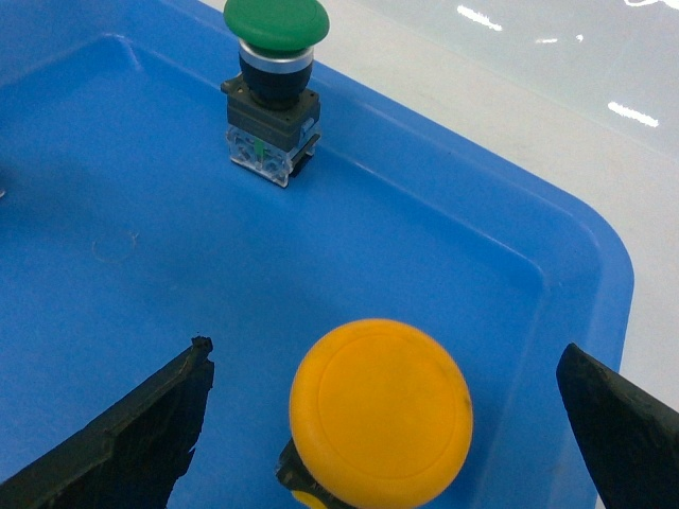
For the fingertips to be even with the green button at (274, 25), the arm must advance 9.7 cm.
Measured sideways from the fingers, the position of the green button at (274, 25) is 3.6 cm to the left.
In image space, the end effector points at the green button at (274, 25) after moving up.
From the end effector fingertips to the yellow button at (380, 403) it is 1.7 cm.
